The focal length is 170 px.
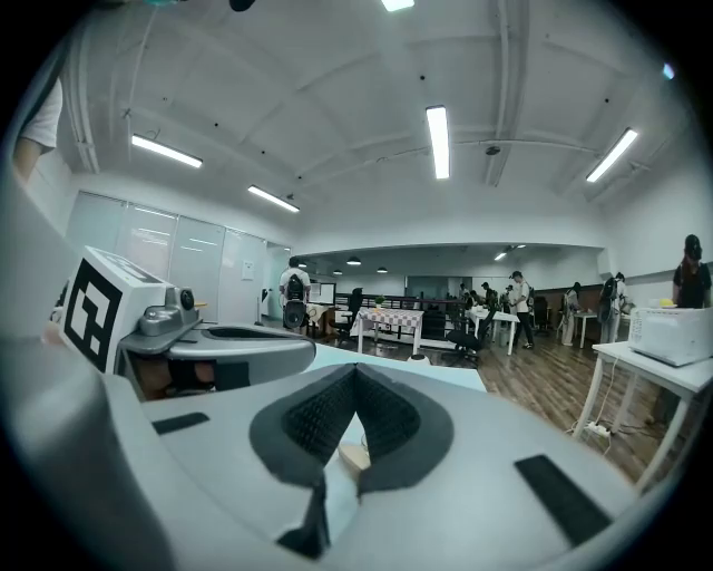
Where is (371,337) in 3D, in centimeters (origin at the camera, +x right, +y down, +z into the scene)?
(35.4, 121.3, 363.3)

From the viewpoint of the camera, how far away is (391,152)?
8.411ft

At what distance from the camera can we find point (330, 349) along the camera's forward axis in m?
0.85

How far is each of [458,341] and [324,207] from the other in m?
4.40

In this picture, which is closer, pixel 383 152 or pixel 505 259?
pixel 383 152

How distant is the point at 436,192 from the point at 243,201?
14.420ft

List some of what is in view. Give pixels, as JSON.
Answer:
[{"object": "case", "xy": [352, 454]}]

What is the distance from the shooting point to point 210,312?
2816mm

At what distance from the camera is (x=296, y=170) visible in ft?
10.26

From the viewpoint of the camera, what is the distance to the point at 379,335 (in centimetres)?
369.2

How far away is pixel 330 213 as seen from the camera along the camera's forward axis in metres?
4.33

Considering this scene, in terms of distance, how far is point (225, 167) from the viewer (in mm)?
2583

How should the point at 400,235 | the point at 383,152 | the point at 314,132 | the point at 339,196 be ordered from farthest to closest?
the point at 339,196 > the point at 400,235 > the point at 383,152 > the point at 314,132

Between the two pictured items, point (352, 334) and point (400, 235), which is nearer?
point (352, 334)

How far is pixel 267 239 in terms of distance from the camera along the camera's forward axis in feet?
13.25

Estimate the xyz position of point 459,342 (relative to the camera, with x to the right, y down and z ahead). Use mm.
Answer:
(1563, 904, 2220)

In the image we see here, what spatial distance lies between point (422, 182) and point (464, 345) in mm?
3300

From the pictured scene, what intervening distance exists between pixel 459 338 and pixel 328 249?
354.0 cm
